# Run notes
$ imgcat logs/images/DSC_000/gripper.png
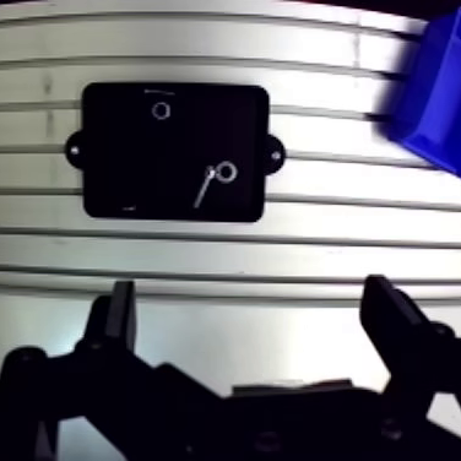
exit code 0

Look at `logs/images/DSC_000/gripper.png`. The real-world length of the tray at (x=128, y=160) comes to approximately 244 mm.
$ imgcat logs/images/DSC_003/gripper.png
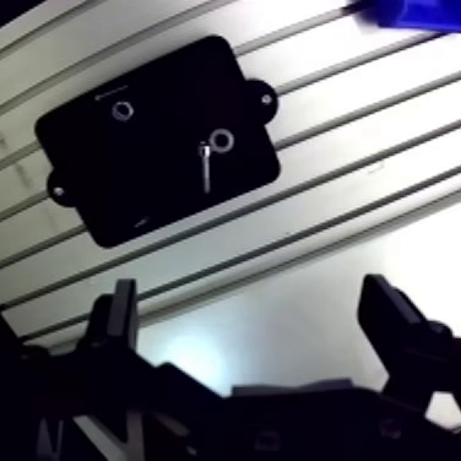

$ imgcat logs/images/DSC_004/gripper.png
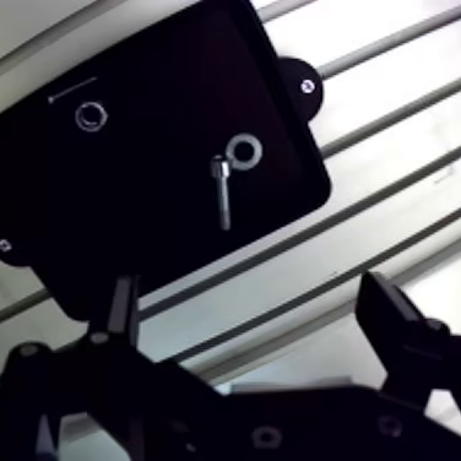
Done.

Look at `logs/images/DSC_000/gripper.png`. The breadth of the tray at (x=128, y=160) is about 151 mm.
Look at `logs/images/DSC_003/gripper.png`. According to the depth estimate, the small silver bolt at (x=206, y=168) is 444 mm from the camera.
